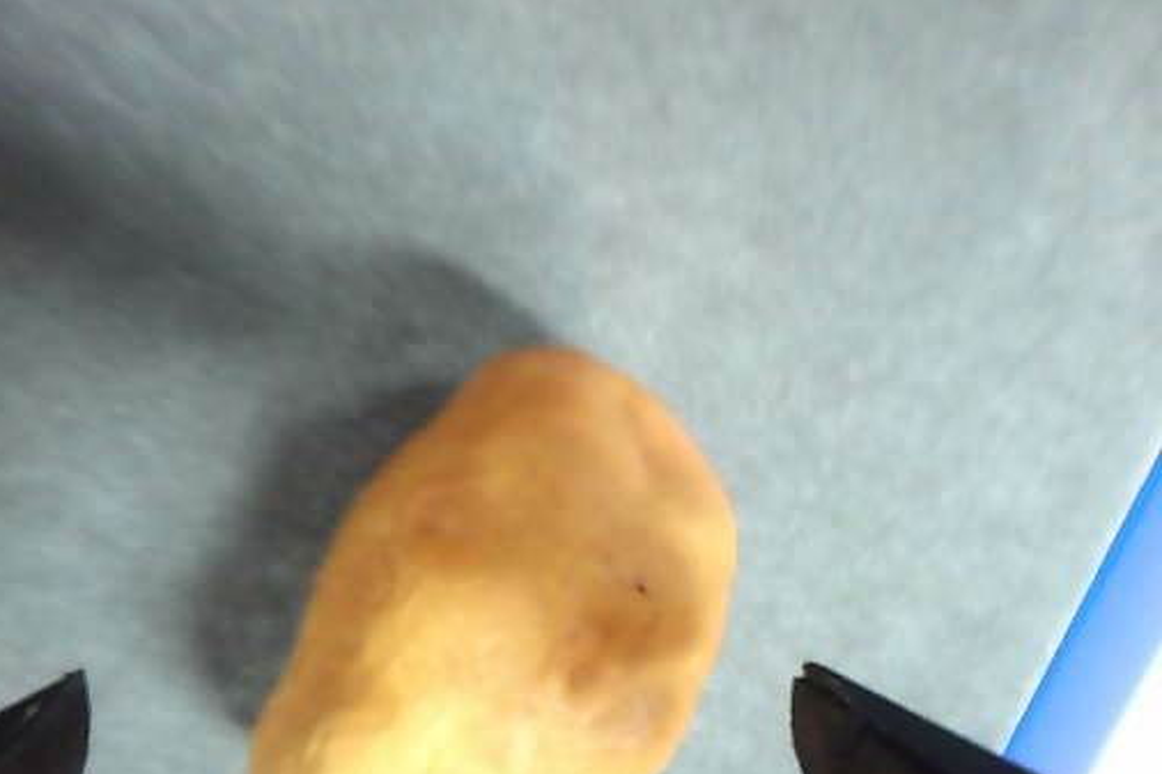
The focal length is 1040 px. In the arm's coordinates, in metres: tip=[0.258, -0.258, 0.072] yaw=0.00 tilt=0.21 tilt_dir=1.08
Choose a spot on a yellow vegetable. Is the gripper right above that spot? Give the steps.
Yellow vegetable: pixel (510, 635)
Going straight down, the gripper lands at: (437, 676)
Offset right in the image ~ 0.010 m
Offset up in the image ~ 0.006 m
Image right, in the arm's axes = (cos(yaw), sin(yaw)) = (cos(0.00), sin(0.00)) = (1.000, 0.000)
Image up, in the arm's axes = (-sin(yaw), cos(yaw)) = (0.000, 1.000)
Move = offset right * image right + offset up * image up = 0.010 * (1.000, 0.000) + 0.006 * (0.000, 1.000) = (0.010, 0.006) m
Target = tip + move = (0.258, -0.258) + (0.010, 0.006) = (0.268, -0.252) m
Distance to move = sqrt(0.010**2 + 0.006**2) = 0.012 m
Lined up (within 0.02 m)? 0.012 < 0.02, so yes
